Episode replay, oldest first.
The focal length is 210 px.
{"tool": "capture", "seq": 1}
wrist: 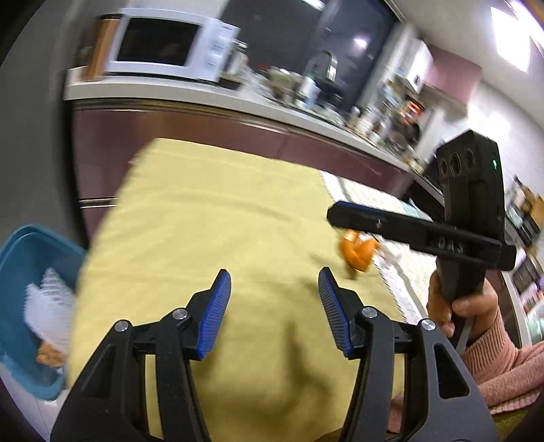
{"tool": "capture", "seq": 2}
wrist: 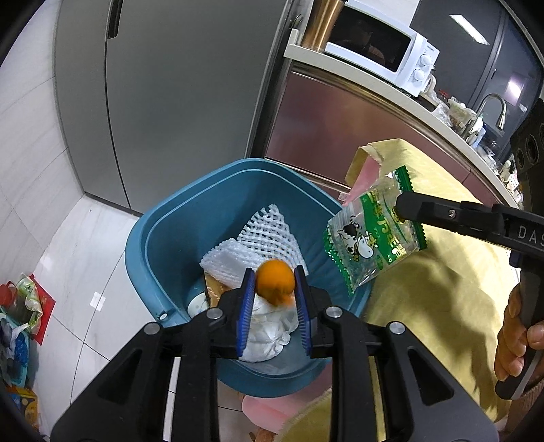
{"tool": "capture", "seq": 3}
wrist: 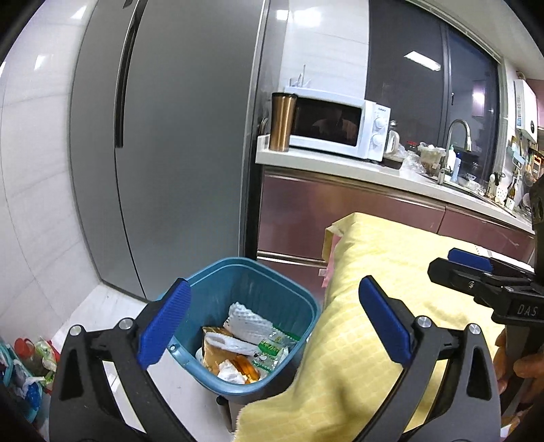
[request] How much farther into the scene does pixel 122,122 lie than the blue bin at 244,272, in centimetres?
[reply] 18.3
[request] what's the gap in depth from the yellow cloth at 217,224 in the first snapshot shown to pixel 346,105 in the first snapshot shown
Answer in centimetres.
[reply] 146.1
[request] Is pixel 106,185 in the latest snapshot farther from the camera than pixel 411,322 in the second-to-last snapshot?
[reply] Yes
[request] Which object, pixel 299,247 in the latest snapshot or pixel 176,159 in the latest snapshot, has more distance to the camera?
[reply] pixel 299,247 in the latest snapshot
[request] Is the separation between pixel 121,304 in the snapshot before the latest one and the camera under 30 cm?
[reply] No
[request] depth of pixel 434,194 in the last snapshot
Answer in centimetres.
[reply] 61.3
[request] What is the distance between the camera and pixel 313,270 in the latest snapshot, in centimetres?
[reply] 79.0
